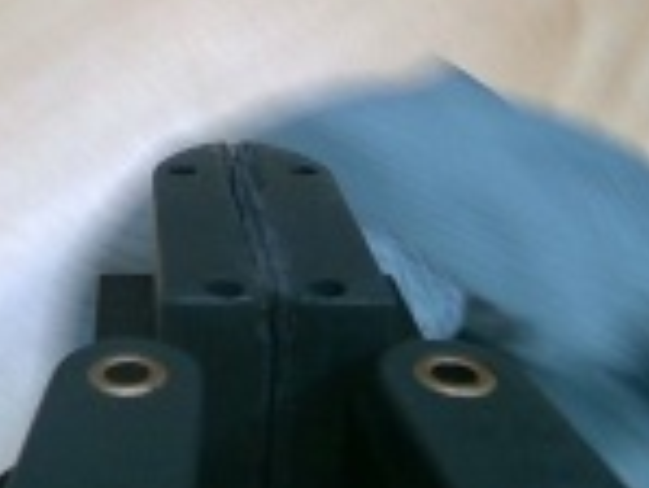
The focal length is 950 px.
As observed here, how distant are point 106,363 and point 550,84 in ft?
0.598

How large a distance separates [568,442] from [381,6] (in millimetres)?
182

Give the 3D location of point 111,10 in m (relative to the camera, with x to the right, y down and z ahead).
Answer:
(-0.051, -0.056, 0.218)

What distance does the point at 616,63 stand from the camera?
245 mm

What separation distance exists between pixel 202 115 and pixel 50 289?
5.5 cm

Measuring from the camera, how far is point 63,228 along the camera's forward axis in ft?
0.608

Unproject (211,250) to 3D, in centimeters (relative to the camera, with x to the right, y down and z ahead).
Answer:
(-1.1, 0.1, 9.5)

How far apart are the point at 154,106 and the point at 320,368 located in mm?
132

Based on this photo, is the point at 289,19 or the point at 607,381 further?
the point at 289,19

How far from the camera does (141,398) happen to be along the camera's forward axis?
0.235ft

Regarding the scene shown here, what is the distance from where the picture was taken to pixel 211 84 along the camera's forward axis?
21.3cm

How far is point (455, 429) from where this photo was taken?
71mm

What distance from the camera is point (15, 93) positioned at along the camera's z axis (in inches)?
7.84

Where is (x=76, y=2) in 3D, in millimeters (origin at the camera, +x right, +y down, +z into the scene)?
(-59, -58, 216)

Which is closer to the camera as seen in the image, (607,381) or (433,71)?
(607,381)

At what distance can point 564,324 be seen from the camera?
18.9 cm

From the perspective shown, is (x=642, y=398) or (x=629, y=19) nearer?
(x=642, y=398)

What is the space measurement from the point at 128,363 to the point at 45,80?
14.2 cm

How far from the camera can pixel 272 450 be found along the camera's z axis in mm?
86

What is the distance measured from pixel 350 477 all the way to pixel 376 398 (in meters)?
0.012

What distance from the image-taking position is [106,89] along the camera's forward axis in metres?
0.205

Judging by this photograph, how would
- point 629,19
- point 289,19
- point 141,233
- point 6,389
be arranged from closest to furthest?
point 6,389
point 141,233
point 289,19
point 629,19

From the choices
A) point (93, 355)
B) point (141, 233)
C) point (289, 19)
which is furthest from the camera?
point (289, 19)
